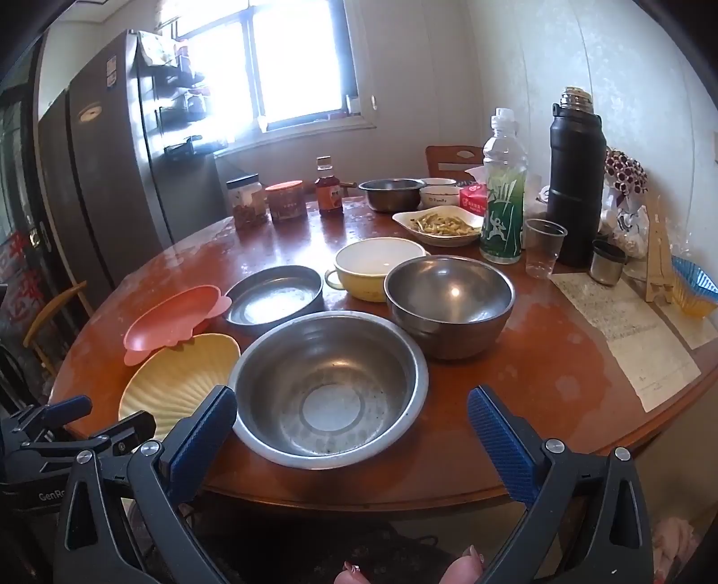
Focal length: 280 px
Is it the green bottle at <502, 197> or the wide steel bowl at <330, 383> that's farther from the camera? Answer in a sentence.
Of the green bottle at <502, 197> and the wide steel bowl at <330, 383>, the more remote from the camera is the green bottle.
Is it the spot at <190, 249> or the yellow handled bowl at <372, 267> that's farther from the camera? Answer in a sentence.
Of the spot at <190, 249> and the yellow handled bowl at <372, 267>, the more remote from the camera is the spot at <190, 249>.
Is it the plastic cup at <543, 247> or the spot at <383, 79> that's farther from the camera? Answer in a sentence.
Of the plastic cup at <543, 247> and the spot at <383, 79>, the more remote from the camera is the spot at <383, 79>.
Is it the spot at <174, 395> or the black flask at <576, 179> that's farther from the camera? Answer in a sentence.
Of the spot at <174, 395> and the black flask at <576, 179>, the more remote from the camera is the black flask at <576, 179>.
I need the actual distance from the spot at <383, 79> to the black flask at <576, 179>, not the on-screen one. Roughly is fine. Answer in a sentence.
Measured in 3D, the distance from the spot at <383, 79> to the black flask at <576, 179> is 51 inches.
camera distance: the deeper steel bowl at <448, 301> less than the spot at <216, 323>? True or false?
True
